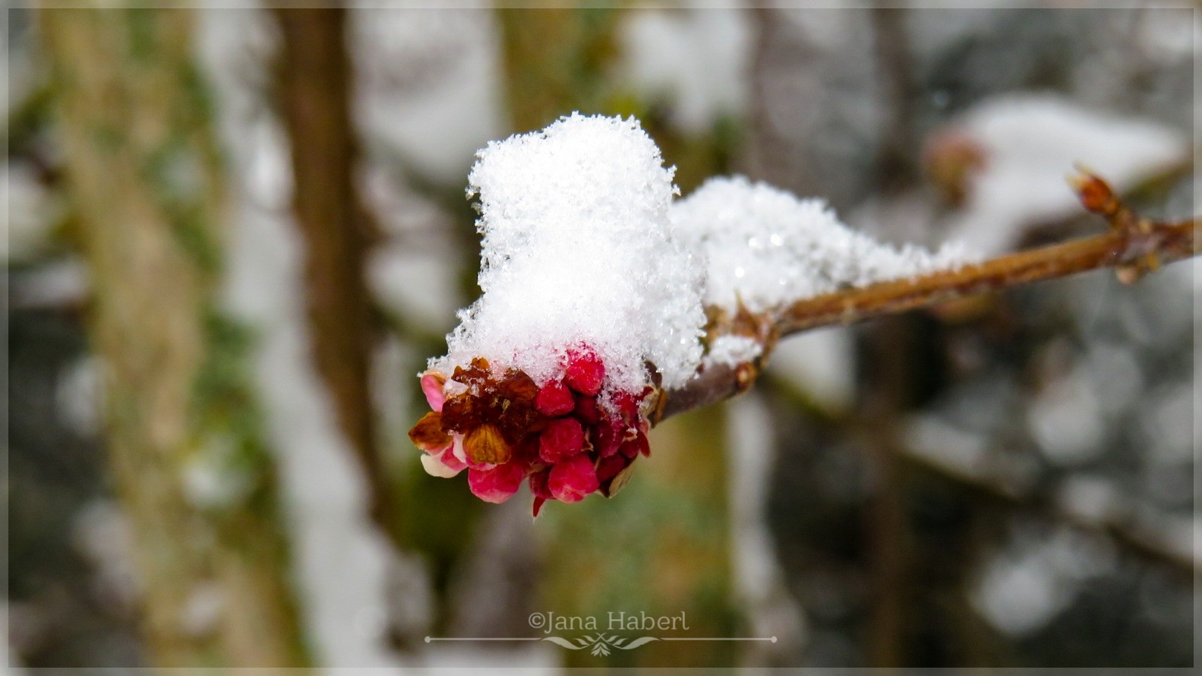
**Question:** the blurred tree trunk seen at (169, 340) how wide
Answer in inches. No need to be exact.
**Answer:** 2 inches.

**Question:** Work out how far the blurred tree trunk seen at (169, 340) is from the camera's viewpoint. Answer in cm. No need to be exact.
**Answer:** 30 centimetres.

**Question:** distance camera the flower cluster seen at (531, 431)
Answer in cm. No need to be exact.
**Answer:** 11 centimetres.

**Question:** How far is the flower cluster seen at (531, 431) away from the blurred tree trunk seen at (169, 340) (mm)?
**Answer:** 231 millimetres.

